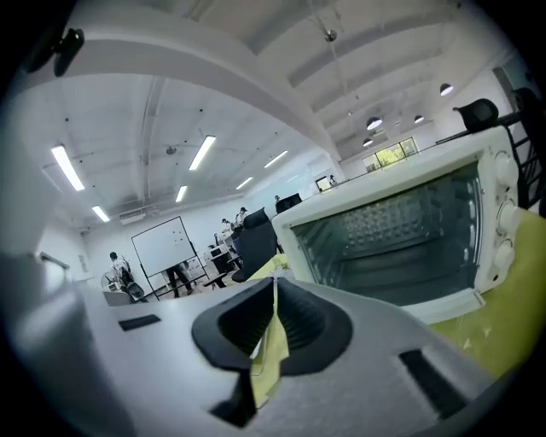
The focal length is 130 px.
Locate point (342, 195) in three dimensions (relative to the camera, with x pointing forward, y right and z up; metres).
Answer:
(0.166, 0.094, 0.026)

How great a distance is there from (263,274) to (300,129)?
2483 mm

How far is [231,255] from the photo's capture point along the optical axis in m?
3.48

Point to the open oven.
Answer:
[401, 248]

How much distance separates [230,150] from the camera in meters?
4.03

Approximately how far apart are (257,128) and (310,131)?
2025 millimetres

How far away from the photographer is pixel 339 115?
3532 millimetres

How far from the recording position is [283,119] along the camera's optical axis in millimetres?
1663

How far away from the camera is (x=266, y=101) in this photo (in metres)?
1.19

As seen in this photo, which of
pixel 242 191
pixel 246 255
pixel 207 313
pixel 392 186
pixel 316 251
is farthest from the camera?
pixel 242 191

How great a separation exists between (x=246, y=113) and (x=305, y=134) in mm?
1778

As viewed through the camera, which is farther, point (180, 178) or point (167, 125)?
point (180, 178)

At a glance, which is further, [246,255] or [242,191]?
[242,191]

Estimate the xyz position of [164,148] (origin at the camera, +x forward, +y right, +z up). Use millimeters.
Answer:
(2584, -2951, 1759)

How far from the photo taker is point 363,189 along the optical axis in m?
0.15

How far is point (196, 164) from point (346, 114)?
5091 millimetres

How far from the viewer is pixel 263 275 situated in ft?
2.13

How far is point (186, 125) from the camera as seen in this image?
2374 mm
